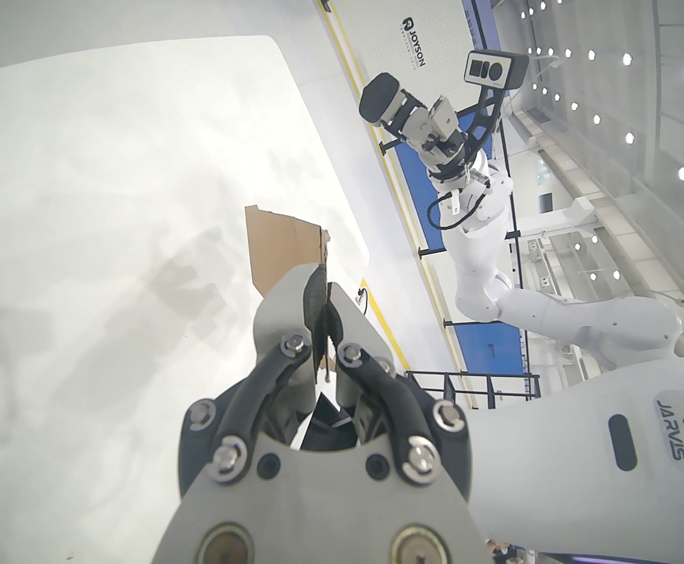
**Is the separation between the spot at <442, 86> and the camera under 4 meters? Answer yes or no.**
yes

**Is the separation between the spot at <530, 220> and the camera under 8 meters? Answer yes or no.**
yes

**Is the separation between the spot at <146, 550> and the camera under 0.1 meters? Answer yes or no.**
no

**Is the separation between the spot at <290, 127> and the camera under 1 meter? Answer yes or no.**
yes

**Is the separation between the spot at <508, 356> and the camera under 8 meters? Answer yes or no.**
yes

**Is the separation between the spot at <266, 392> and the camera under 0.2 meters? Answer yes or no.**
yes

